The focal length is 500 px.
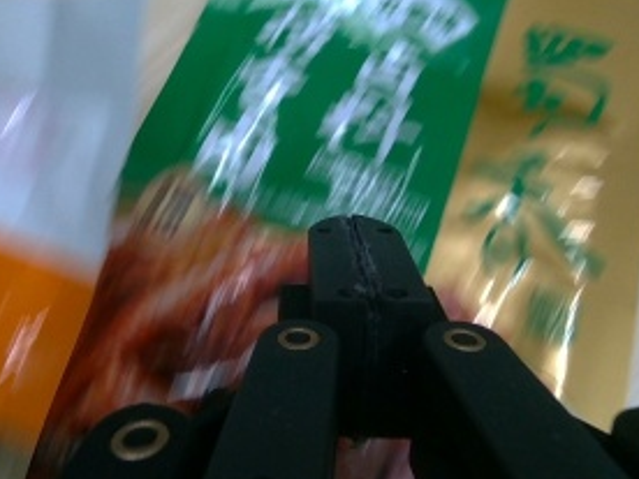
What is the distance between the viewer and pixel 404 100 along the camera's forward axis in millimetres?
176

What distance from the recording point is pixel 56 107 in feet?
0.591

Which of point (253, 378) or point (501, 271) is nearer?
point (253, 378)

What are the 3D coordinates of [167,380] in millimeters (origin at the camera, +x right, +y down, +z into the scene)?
(-44, 41, 144)

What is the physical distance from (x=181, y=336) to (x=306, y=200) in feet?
0.189

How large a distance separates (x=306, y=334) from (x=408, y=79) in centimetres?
13.3

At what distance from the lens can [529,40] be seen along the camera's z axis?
0.604 feet

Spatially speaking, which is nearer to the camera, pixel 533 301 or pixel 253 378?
pixel 253 378

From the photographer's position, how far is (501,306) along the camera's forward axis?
15.0 cm

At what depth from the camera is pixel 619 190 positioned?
0.531 ft

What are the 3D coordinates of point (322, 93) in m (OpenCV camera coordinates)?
(0.001, -0.052, 0.178)

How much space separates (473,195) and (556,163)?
0.031 m

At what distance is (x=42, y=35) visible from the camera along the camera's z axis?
19.2 cm

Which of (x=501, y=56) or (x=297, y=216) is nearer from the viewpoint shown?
(x=297, y=216)

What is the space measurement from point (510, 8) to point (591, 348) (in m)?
0.127

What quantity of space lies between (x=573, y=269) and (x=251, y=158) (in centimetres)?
10.7

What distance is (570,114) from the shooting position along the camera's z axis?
173 mm

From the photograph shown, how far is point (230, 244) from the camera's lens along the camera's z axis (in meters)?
0.158

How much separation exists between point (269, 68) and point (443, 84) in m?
0.063

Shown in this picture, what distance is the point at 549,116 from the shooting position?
0.567 ft

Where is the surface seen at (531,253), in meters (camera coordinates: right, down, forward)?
(0.065, 0.004, 0.156)

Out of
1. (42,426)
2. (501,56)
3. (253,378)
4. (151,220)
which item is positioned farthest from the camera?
(501,56)

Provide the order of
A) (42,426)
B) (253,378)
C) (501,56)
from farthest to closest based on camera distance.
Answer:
(501,56) > (42,426) > (253,378)
